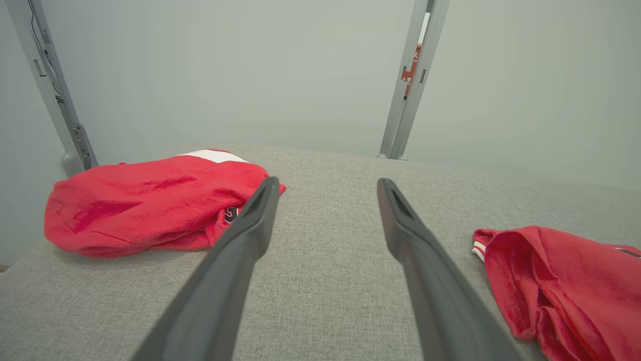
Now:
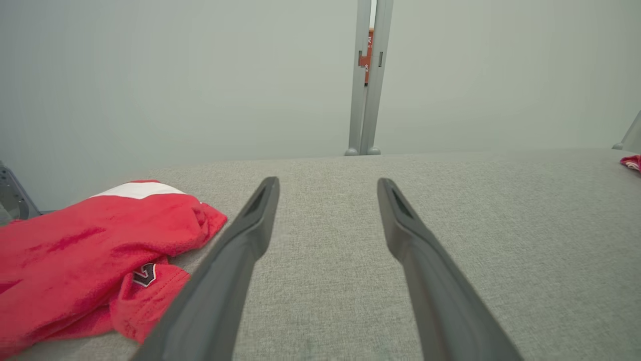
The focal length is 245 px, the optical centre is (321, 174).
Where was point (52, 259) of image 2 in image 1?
[163, 192]
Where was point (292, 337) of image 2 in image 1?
[335, 275]
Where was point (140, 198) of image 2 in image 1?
[218, 162]
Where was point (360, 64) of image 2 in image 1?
[403, 78]
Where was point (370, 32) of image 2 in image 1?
[418, 48]
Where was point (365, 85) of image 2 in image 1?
[405, 98]
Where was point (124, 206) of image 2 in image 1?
[207, 165]
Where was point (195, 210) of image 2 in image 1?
[264, 177]
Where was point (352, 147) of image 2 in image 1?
[383, 153]
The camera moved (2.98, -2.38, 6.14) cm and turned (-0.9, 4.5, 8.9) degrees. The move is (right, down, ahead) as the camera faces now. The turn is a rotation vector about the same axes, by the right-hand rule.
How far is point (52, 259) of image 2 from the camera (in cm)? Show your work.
In image 1: (163, 192)
Lens distortion: too large to triangulate
Estimated depth ≈ 17.7 cm
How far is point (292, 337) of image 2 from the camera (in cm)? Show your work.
In image 1: (335, 275)
Lens distortion: small
Without the rotation = (335, 275) rotated by (0.9, -4.5, -8.9) degrees = (331, 268)
Parallax in y = 268 - 337 = -69 px
Pixels from centre = 268 - 174 = 94 px
Depth = (focal length × move down - pixels from centre × move ahead) / parallax = (245 × (-2.38) - 94 × 6.14) / (-69) = (-583.1 - 577.16) / (-69) = -1160.26 / (-69) = 16.8 cm
